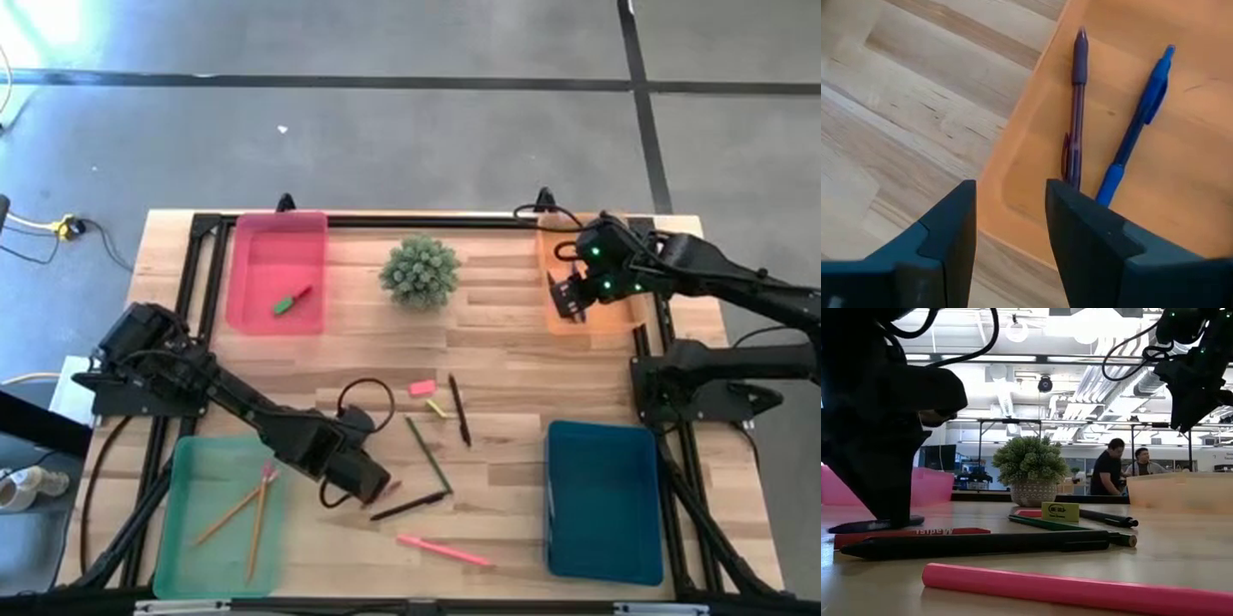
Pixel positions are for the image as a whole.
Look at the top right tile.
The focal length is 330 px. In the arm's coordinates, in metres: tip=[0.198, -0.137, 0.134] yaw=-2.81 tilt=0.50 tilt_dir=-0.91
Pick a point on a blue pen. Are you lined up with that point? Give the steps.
Blue pen: at (1138, 121)
Spot straight below the gripper: (1031, 183)
Offset right in the picture ~ 0.080 m
Offset up in the picture ~ 0.047 m
Picture right, in the arm's axes = (cos(yaw), sin(yaw)) = (cos(-2.81), sin(-2.81)) = (-0.946, -0.326)
Picture up, in the arm's axes = (-sin(yaw), cos(yaw)) = (0.326, -0.946)
Move = offset right * picture right + offset up * picture up = 0.080 * (-0.946, -0.326) + 0.047 * (0.326, -0.946) = (-0.060, -0.071) m
New position = tip + move = (0.198, -0.137) + (-0.060, -0.071) = (0.138, -0.208) m
Distance to move = sqrt((-0.060)**2 + (-0.071)**2) = 0.093 m
Lined up (within 0.02 m)? 0.093 >= 0.02, so no
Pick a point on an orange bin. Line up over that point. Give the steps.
Orange bin: at (1219, 186)
Spot straight below the gripper: (1031, 183)
Offset right in the picture ~ 0.136 m
Offset up in the picture ~ -0.002 m
Picture right, in the arm's axes = (cos(yaw), sin(yaw)) = (cos(-2.81), sin(-2.81)) = (-0.946, -0.326)
Picture up, in the arm's axes = (-sin(yaw), cos(yaw)) = (0.326, -0.946)
Move = offset right * picture right + offset up * picture up = 0.136 * (-0.946, -0.326) + (-0.002) * (0.326, -0.946) = (-0.129, -0.042) m
New position = tip + move = (0.198, -0.137) + (-0.129, -0.042) = (0.069, -0.179) m
Distance to move = sqrt((-0.129)**2 + (-0.042)**2) = 0.136 m
Lined up before moving (within 0.02 m)? 0.136 >= 0.02, so no
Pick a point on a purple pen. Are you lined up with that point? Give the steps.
Purple pen: at (1076, 107)
Spot straight below the gripper: (1031, 183)
Offset right in the picture ~ 0.035 m
Offset up in the picture ~ 0.059 m
Picture right, in the arm's axes = (cos(yaw), sin(yaw)) = (cos(-2.81), sin(-2.81)) = (-0.946, -0.326)
Picture up, in the arm's axes = (-sin(yaw), cos(yaw)) = (0.326, -0.946)
Move = offset right * picture right + offset up * picture up = 0.035 * (-0.946, -0.326) + 0.059 * (0.326, -0.946) = (-0.014, -0.067) m
New position = tip + move = (0.198, -0.137) + (-0.014, -0.067) = (0.184, -0.204) m
Distance to move = sqrt((-0.014)**2 + (-0.067)**2) = 0.068 m
Lined up (within 0.02 m)? 0.068 >= 0.02, so no
